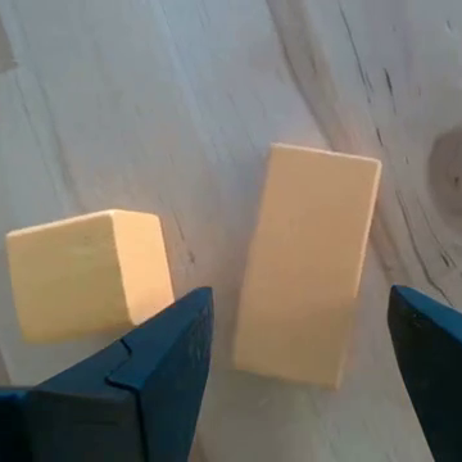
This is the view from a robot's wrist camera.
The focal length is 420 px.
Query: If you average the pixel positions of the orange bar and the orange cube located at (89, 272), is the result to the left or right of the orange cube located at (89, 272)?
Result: right
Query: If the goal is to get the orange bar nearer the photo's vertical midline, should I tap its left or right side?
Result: right
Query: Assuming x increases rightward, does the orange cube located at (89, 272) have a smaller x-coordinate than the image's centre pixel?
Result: yes
